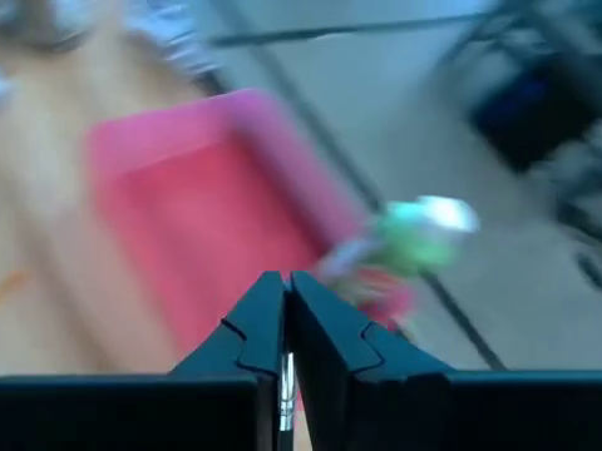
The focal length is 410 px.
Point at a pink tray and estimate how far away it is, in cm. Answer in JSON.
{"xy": [225, 208], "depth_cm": 40.3}
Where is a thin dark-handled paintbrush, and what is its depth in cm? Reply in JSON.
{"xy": [15, 279], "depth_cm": 29.9}
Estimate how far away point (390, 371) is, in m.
0.059
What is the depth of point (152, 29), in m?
0.448
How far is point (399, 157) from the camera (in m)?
2.001
